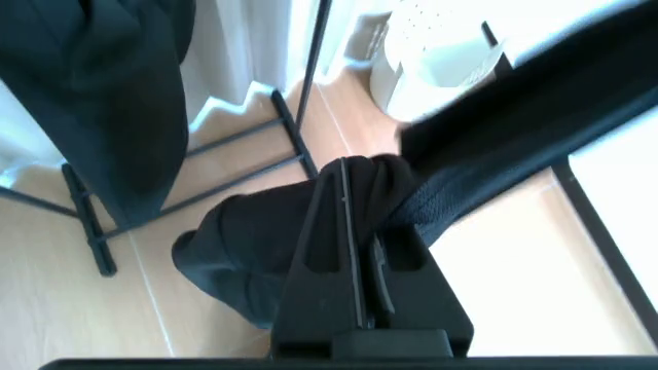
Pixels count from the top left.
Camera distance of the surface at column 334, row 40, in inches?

Its depth is about 45.4 inches.

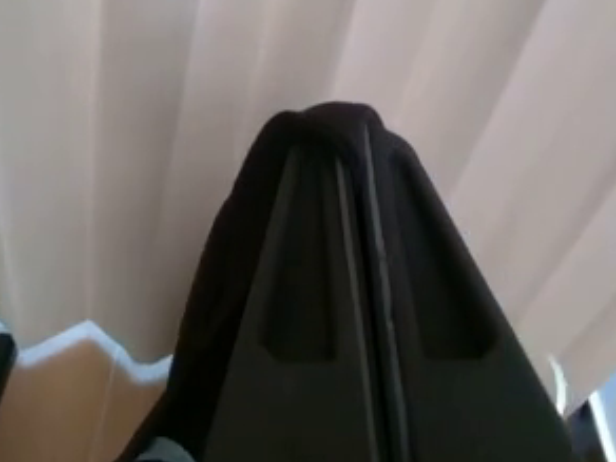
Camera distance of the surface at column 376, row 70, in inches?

Its depth is about 29.8 inches.

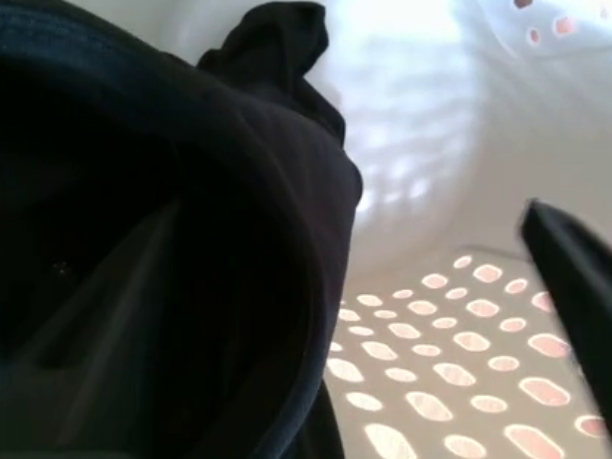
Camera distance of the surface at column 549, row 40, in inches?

Its depth is about 15.9 inches.

